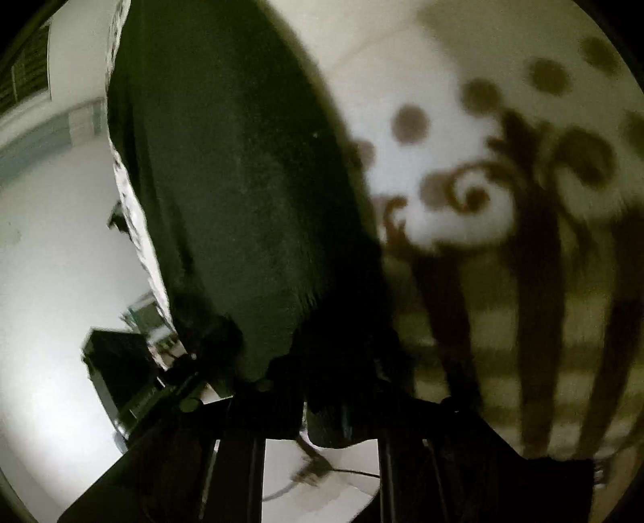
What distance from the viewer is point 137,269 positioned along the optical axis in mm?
1639

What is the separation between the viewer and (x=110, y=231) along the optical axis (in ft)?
4.766

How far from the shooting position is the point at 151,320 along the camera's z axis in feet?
4.940
